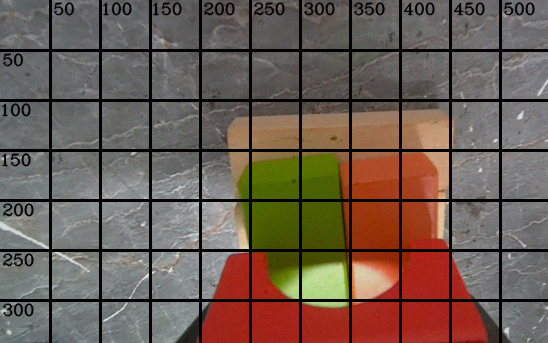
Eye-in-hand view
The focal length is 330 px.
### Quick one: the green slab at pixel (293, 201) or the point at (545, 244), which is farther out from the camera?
point at (545, 244)

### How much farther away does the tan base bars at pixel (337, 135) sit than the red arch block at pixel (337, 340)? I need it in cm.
3.5

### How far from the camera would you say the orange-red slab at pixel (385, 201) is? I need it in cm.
9.7

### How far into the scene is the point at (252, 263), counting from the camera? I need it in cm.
9.5

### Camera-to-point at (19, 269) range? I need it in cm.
15.9

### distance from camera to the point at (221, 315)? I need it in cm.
8.3

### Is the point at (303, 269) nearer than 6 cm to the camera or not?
No.

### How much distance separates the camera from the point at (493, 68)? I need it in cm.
10.4

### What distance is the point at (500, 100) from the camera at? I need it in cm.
10.8

